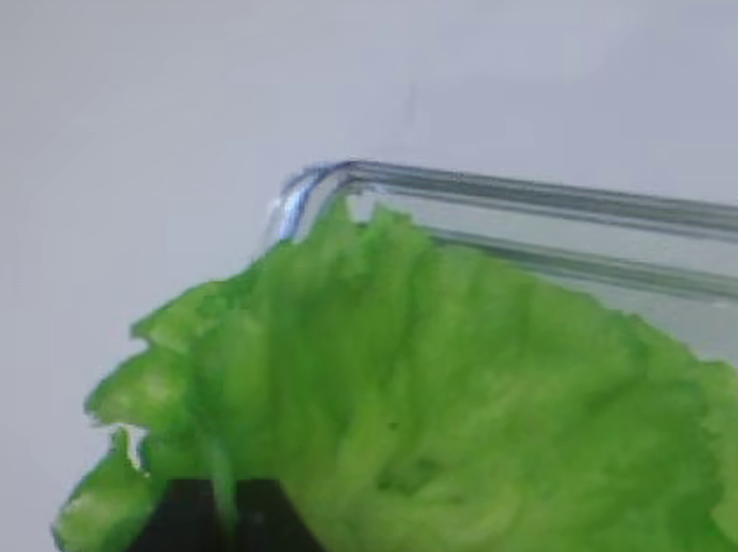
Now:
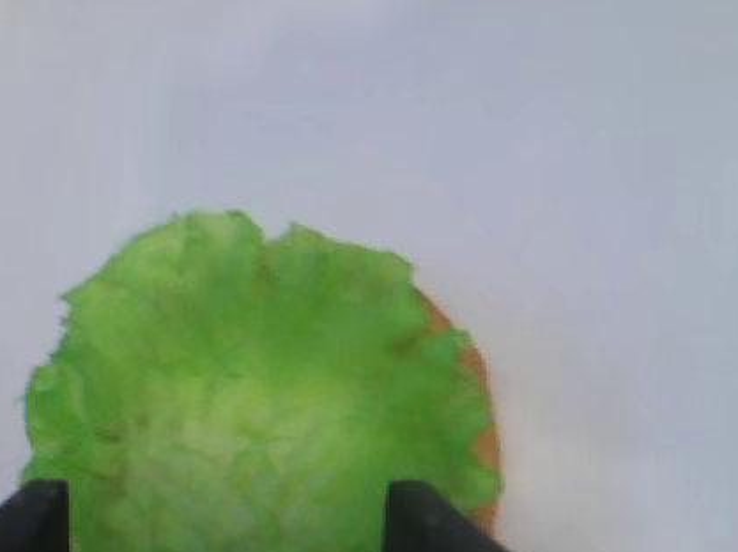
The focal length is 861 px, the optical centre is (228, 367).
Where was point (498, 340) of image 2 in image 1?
out of view
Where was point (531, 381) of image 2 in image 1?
out of view
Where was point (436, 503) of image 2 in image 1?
on the gripper
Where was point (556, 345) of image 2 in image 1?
out of view
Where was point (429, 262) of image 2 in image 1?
out of view
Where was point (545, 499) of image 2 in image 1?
out of view
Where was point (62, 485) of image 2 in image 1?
on the gripper
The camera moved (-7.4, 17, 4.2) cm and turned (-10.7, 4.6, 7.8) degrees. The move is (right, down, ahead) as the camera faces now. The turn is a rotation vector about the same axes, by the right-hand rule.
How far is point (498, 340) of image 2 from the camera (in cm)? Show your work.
Same point in image 1: out of view, so can't triangulate
Depth by eye: about 18.0 cm
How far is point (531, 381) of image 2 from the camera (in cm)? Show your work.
Same point in image 1: out of view, so can't triangulate
Depth by eye: about 17.6 cm
